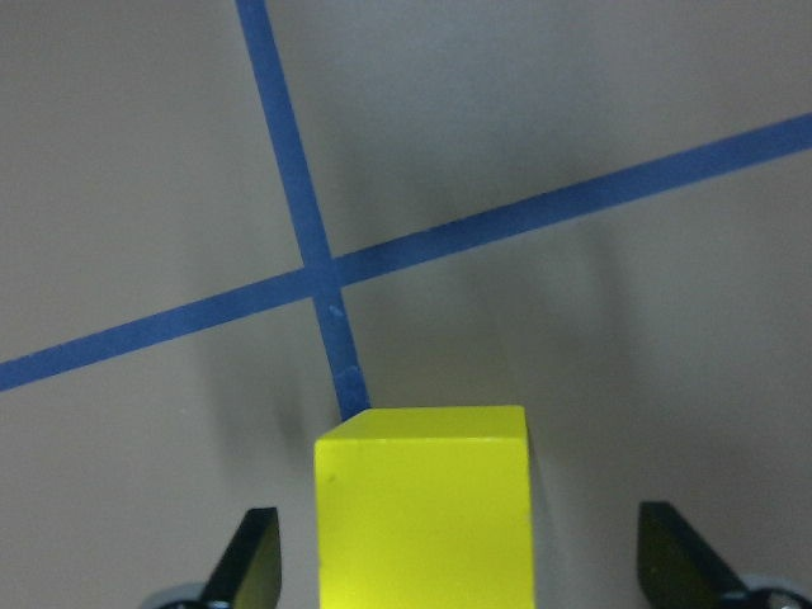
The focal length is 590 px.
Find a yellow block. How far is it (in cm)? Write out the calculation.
Location: (424, 487)
Edges: (317, 511), (529, 507)
Size in pixels = sqrt((529 - 317)**2 + (511 - 507)**2) = 212 px
Real size ~ 4.9 cm
Distance = focal length * real size / size in pixels = 590 * 4.9 / 212 = 13.6 cm
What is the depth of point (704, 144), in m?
0.173
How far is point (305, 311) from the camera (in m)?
0.192
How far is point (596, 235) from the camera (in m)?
0.177
